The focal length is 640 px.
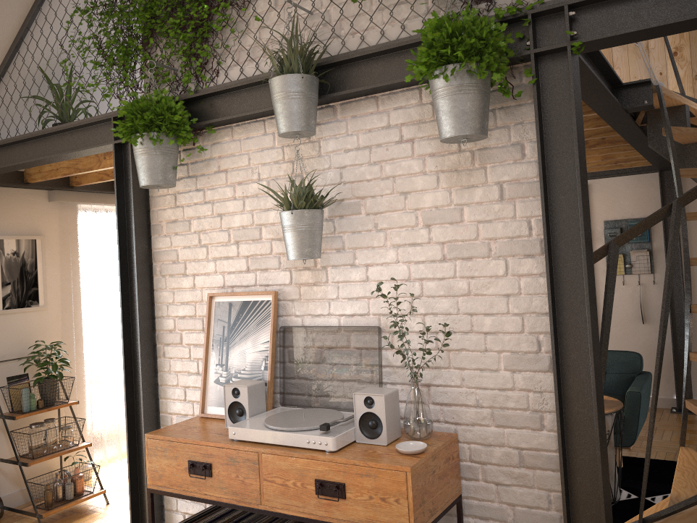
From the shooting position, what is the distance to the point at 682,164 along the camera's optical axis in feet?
12.1

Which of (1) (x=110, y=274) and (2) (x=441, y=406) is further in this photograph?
(1) (x=110, y=274)

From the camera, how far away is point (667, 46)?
4131 mm

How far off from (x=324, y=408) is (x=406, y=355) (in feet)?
1.48

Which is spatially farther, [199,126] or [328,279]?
[199,126]

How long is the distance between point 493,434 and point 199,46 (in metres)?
2.16

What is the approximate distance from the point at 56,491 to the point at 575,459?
3.70 m

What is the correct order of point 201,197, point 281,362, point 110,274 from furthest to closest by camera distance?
point 110,274 → point 201,197 → point 281,362

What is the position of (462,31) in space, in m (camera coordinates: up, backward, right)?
(0.81, -2.22, 0.40)

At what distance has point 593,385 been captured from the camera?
218 cm

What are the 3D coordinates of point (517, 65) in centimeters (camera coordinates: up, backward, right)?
(73, -237, 63)

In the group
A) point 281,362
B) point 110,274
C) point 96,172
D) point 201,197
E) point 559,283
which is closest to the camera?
point 559,283

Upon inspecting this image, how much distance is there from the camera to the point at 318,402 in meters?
2.83

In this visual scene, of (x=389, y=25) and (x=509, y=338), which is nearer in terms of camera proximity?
(x=509, y=338)

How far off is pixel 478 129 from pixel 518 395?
100 cm

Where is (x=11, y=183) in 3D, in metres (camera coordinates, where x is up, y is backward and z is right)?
(0.57, -4.65, -2.45)

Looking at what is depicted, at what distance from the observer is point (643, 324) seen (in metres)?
6.53

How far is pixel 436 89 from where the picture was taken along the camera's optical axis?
7.40 feet

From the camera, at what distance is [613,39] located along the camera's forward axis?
2143mm

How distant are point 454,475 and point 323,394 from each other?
2.19ft

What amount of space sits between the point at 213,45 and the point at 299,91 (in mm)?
813

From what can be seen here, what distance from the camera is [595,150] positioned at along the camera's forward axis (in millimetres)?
5103

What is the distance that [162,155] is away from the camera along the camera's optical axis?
3025mm
